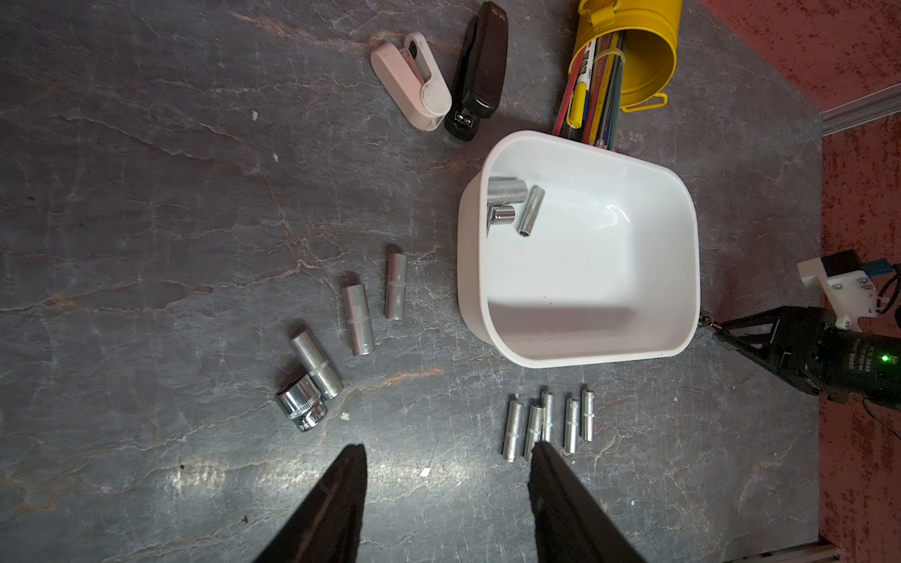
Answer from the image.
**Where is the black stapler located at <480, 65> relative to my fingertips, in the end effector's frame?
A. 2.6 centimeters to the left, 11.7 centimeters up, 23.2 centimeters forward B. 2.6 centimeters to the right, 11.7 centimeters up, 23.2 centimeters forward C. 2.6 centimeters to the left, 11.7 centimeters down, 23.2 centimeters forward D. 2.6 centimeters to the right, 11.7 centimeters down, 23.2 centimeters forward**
B.

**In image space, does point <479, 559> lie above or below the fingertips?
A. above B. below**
B.

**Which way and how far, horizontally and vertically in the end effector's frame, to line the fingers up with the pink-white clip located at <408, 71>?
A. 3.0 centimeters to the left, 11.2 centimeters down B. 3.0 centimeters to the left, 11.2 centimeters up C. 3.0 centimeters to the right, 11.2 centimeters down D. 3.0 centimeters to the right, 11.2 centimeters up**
B.

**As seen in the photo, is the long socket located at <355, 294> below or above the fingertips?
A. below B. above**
B.

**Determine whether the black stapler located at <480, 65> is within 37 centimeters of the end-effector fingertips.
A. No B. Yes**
B.

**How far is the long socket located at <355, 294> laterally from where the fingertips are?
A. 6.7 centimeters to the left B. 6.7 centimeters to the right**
A.

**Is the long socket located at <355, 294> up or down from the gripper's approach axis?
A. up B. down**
B.

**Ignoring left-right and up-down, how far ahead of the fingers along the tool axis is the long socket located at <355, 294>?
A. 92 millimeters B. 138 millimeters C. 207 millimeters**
B.

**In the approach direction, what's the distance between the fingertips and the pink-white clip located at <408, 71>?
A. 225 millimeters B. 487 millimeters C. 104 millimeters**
A.

